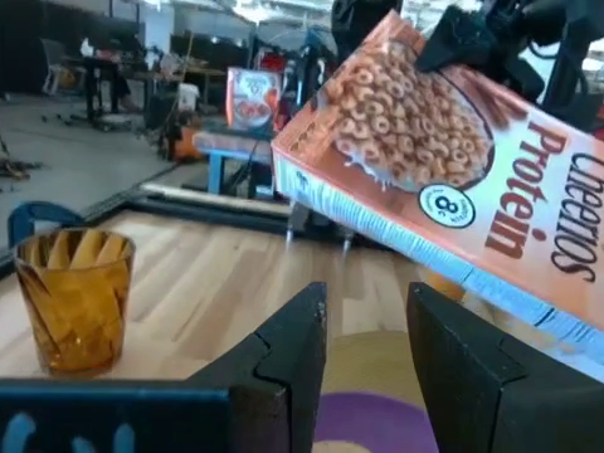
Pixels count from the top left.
Seen from the camera, pixel x=84, y=111 lies at a depth of 569 cm.
The distance between the lens and pixel x=156, y=351 is 42 cm.
Of pixel x=59, y=72 and pixel x=466, y=391, the more distant from the viewpoint is pixel x=59, y=72.
